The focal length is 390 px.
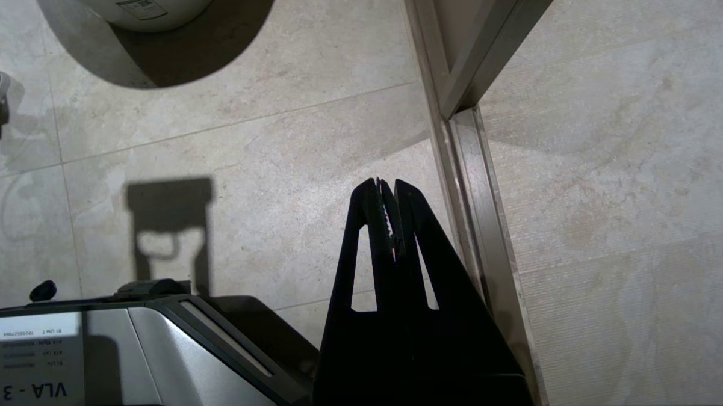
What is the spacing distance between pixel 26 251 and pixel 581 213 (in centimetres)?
87.6

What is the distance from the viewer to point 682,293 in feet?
1.85

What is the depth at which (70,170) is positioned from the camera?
2.082ft

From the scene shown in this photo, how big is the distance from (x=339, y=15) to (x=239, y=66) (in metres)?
0.18

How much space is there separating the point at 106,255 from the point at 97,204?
0.09m

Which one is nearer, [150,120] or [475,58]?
[475,58]

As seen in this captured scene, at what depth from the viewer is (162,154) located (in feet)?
2.06

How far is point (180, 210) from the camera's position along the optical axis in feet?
2.03

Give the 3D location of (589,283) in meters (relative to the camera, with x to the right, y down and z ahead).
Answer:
(0.332, 0.118, 0.567)

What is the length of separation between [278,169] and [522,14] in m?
0.42

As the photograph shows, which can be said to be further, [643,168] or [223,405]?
[643,168]

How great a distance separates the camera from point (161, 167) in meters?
0.63

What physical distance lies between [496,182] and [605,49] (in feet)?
0.89

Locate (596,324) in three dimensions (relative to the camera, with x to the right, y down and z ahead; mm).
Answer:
(341, 177, 564)

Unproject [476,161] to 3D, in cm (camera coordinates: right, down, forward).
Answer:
(15.8, -5.8, 54.1)

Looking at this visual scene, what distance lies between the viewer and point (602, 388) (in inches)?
22.06

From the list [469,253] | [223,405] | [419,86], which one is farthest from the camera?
[419,86]

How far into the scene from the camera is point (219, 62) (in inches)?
25.01

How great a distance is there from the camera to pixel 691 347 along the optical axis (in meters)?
0.56

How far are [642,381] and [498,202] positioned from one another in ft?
1.11

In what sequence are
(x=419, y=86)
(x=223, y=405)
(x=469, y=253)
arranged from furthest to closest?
1. (x=419, y=86)
2. (x=469, y=253)
3. (x=223, y=405)

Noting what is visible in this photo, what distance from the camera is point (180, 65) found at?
0.64 metres

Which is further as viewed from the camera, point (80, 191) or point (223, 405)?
point (80, 191)
